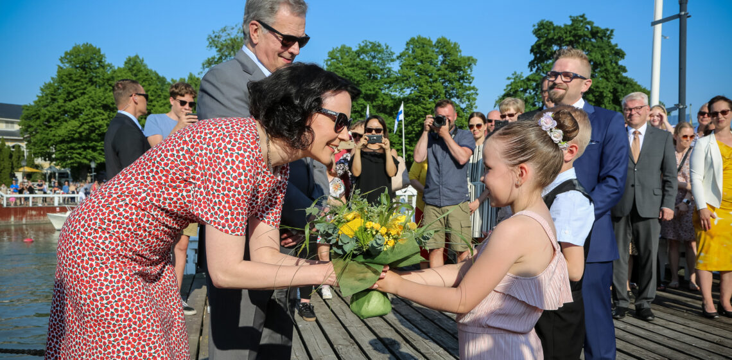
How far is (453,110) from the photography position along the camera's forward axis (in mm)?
6883

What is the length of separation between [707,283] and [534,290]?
4.97m

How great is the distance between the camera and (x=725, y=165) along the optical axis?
597cm

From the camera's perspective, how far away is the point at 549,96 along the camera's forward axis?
13.1ft

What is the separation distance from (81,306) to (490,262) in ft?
5.17

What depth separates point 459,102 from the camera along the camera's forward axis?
150 ft

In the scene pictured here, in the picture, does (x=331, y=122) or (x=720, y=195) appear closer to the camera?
(x=331, y=122)

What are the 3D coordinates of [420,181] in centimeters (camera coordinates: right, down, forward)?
(83, 2, 773)

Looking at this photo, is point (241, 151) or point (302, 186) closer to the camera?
point (241, 151)

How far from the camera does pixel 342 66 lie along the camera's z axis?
4878 cm

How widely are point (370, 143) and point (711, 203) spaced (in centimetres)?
418

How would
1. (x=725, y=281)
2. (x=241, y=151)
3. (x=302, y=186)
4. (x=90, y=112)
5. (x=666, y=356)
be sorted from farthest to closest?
(x=90, y=112), (x=725, y=281), (x=666, y=356), (x=302, y=186), (x=241, y=151)

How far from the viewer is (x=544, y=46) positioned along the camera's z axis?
39.2 m

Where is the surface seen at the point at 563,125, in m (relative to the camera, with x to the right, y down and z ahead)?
(1.12, -0.31, 2.88)

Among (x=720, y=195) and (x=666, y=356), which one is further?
(x=720, y=195)

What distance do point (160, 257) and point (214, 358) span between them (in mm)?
805

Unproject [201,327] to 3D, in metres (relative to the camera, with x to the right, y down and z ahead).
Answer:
(-1.64, 1.47, 5.07)

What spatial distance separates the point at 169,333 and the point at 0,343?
4.92m

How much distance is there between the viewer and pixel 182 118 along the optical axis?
16.6ft

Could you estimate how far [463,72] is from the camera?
4512cm

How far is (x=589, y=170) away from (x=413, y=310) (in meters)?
2.91

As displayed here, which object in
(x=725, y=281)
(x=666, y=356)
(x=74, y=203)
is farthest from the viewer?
(x=74, y=203)

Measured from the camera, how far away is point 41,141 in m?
44.3
